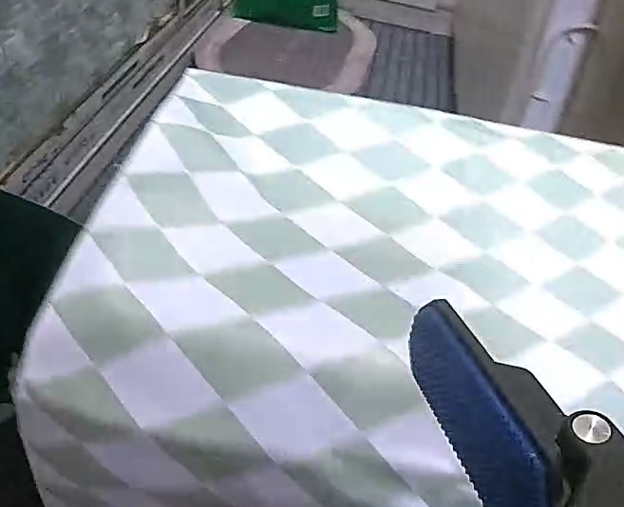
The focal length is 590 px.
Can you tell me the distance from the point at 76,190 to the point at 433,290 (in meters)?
0.761

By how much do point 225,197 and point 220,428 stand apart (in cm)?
11.7

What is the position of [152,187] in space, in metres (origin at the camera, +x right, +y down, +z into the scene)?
(-0.072, -0.029, 0.256)

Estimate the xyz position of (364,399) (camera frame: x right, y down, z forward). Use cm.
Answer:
(2.0, 5.2, 20.6)

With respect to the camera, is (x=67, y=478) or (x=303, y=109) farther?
(x=303, y=109)

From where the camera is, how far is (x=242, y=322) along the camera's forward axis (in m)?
0.217

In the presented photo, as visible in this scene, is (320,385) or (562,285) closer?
(320,385)

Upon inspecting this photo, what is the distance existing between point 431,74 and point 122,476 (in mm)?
1269

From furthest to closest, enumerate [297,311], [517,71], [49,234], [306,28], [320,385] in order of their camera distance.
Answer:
1. [306,28]
2. [517,71]
3. [49,234]
4. [297,311]
5. [320,385]

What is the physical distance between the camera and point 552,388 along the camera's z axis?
0.697 feet

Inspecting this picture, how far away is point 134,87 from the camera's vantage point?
0.993m

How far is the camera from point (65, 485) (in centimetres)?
22.8

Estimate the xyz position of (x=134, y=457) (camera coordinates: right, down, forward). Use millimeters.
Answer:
(-62, 79, 203)

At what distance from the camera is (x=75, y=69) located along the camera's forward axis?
801mm

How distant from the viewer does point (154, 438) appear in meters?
0.198

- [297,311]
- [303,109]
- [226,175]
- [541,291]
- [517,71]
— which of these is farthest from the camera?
[517,71]

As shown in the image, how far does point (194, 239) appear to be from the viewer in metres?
0.249

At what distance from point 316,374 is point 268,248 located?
71mm

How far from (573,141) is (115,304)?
28.5 centimetres

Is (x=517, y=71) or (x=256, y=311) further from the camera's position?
(x=517, y=71)

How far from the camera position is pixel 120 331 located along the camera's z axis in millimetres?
207

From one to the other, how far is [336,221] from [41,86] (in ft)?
2.033

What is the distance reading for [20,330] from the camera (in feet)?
1.958
